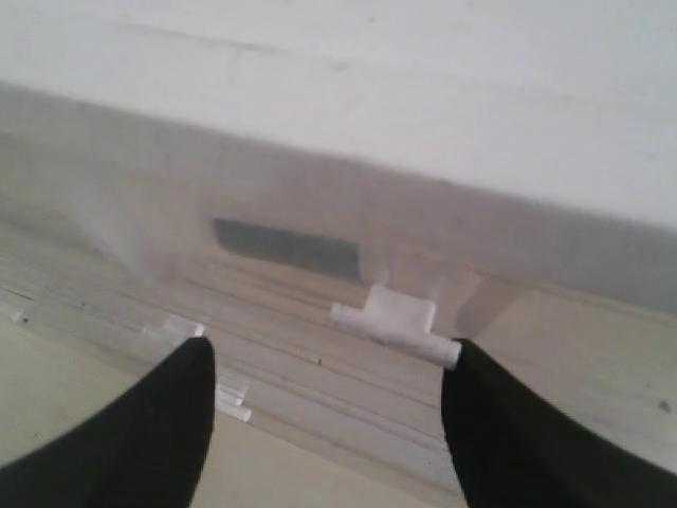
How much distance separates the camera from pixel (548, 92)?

6.7 centimetres

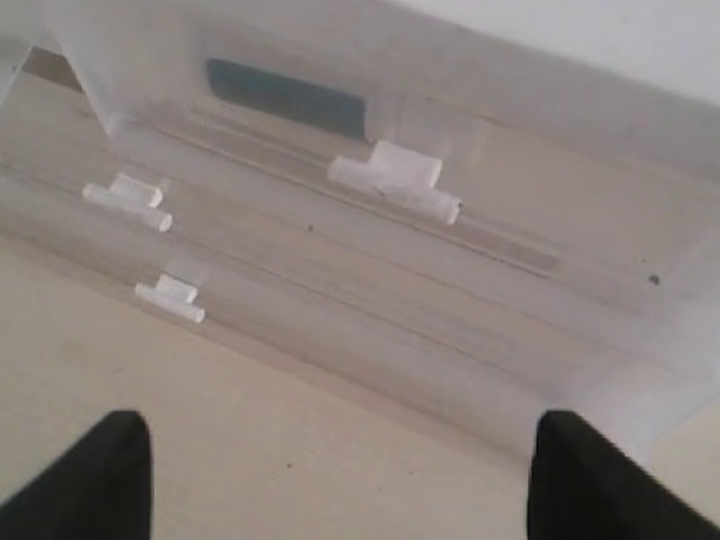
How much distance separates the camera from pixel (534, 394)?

26.8 centimetres

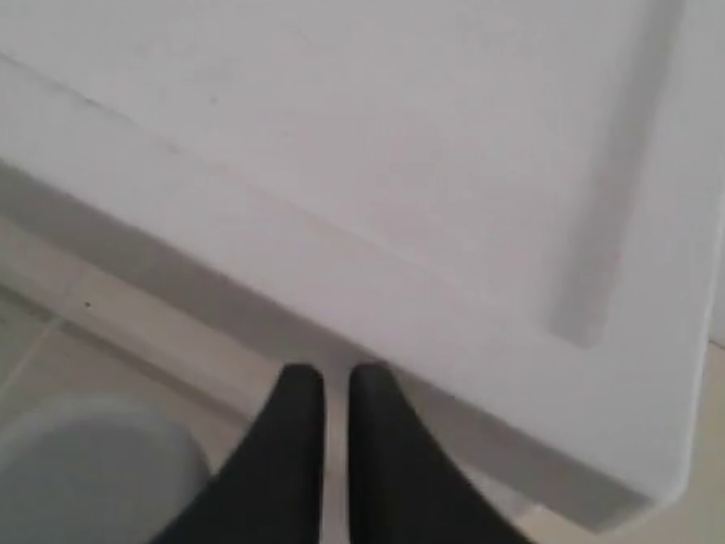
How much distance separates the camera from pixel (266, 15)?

16.3 centimetres

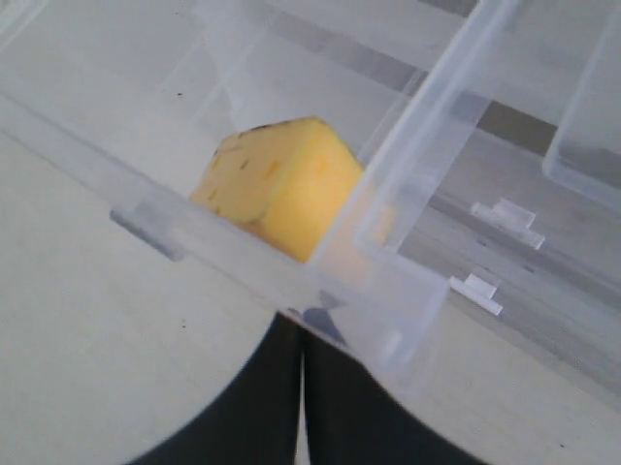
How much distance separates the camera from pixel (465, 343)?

27.1 centimetres

